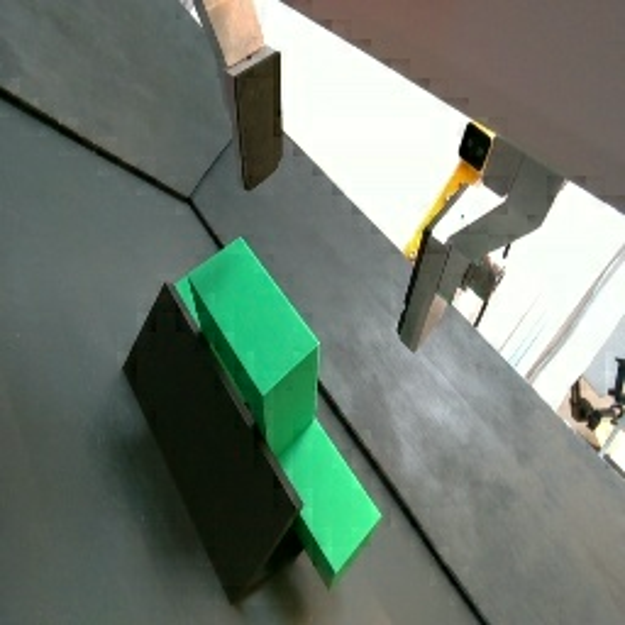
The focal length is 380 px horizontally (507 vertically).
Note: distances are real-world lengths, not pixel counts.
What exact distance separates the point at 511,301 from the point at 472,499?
295mm

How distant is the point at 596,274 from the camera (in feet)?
1.640

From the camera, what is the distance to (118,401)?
0.669ft

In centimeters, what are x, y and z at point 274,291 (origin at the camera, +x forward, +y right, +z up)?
(17.3, -1.4, 0.8)

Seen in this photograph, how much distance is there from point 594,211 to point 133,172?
62.3 cm

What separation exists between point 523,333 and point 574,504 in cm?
18.1

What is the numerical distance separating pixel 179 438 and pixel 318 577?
0.102 m

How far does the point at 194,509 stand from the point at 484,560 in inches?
11.16

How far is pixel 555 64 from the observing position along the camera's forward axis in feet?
0.179

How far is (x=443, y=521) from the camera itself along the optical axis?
0.356m

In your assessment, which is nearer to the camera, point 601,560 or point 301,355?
point 301,355

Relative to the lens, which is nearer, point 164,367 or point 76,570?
point 76,570

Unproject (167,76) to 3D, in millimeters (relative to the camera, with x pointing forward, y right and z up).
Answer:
(504, -183, 238)

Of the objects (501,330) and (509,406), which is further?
(501,330)

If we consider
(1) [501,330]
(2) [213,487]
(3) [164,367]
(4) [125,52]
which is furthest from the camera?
(1) [501,330]

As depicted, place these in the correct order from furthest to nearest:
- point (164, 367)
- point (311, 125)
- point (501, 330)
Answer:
1. point (311, 125)
2. point (501, 330)
3. point (164, 367)

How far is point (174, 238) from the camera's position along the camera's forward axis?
16.72 inches

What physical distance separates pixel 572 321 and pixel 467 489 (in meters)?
0.257

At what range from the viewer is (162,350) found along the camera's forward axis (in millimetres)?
209

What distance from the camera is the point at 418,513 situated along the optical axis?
0.358 m

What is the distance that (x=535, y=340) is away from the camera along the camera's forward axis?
49.9cm

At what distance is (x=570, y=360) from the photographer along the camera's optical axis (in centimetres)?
49.3

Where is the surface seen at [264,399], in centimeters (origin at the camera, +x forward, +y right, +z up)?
(15.2, -1.6, -2.5)
